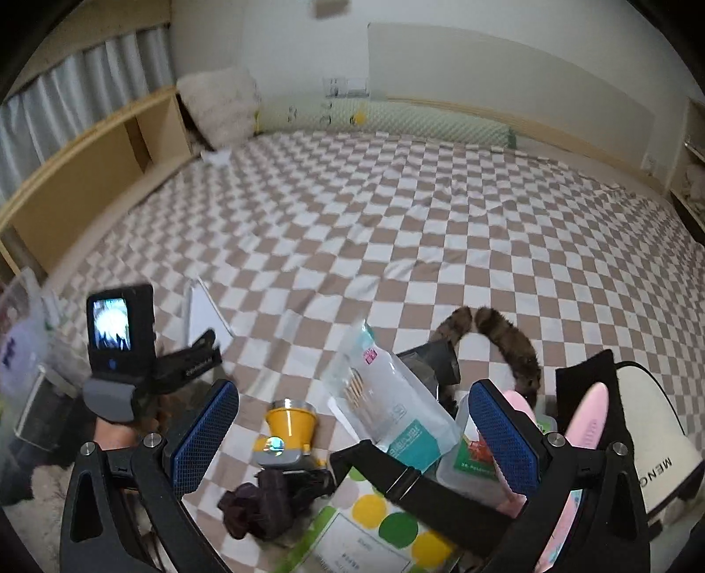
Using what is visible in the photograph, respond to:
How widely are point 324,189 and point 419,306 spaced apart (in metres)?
0.348

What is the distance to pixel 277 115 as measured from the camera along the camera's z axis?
770 mm

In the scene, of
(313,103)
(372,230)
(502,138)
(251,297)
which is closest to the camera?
(251,297)

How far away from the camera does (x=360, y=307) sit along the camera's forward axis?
34.2 centimetres

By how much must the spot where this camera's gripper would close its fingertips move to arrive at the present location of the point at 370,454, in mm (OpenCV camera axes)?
(10, 77, 51)

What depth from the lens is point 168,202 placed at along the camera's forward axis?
1.848 ft

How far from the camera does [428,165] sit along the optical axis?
0.585 m

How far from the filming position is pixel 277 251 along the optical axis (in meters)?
0.423

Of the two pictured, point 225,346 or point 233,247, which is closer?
point 225,346

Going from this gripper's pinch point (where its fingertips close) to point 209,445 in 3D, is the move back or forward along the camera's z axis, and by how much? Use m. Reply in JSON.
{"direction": "back", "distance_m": 0.052}

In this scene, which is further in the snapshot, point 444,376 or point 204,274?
point 204,274

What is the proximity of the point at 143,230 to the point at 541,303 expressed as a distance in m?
0.817

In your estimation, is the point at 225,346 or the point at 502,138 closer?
the point at 225,346

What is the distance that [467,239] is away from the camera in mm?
408

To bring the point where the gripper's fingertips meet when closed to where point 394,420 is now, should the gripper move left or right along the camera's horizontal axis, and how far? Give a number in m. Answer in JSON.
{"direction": "right", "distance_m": 0.030}

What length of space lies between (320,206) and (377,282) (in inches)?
8.85

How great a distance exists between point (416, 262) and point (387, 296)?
0.075 m

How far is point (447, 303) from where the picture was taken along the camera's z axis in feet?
1.102

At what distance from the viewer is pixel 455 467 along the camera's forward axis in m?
0.151

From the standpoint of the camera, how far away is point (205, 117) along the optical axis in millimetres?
616

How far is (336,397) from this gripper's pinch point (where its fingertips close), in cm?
15.7

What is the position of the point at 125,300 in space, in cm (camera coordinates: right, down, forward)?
(-19.8, -0.2, 17.2)

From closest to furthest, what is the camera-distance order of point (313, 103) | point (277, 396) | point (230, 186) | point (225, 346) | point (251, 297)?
point (277, 396), point (225, 346), point (251, 297), point (230, 186), point (313, 103)

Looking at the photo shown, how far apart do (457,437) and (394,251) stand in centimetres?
29.1

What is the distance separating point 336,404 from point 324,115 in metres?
0.876

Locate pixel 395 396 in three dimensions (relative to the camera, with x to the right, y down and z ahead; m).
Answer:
(0.032, 0.074, 0.205)

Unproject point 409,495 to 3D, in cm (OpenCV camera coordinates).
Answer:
(3.3, 11.7, 13.3)
